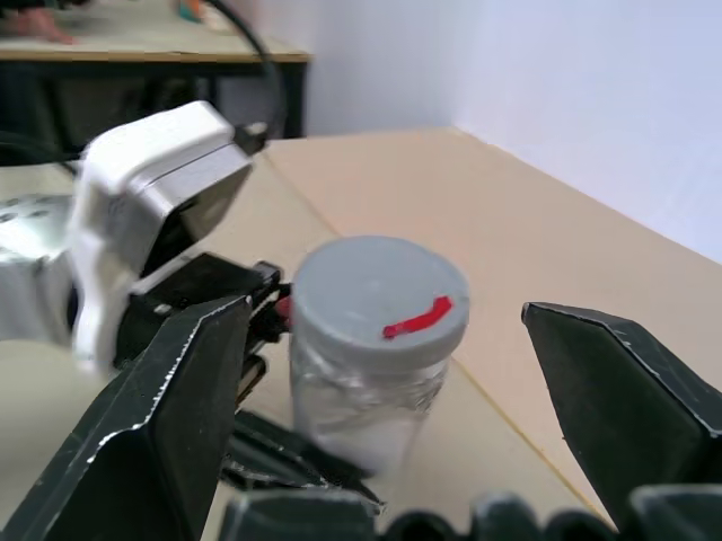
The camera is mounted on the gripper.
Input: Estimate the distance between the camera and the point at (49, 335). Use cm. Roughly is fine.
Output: The camera sees the point at (49, 335) at a depth of 19 centimetres.
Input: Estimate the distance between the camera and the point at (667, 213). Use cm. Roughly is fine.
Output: The camera sees the point at (667, 213) at a depth of 58 centimetres.
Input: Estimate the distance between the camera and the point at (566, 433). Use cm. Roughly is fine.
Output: The camera sees the point at (566, 433) at a depth of 9 centimetres.
